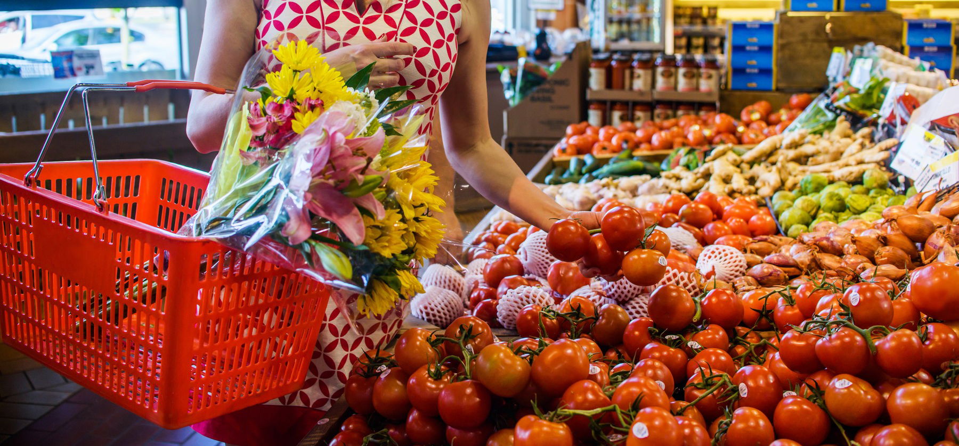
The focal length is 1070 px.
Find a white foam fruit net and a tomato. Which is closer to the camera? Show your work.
White foam fruit net: at (519, 303), depth ≈ 166.8 cm
Tomato: at (919, 407), depth ≈ 120.7 cm
Depths: 120.7 < 166.8
Closer to the camera: tomato
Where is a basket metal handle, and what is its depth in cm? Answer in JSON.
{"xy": [86, 116], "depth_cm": 124.6}
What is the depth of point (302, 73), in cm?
119.9
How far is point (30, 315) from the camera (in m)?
1.385
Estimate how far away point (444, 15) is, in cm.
168.0
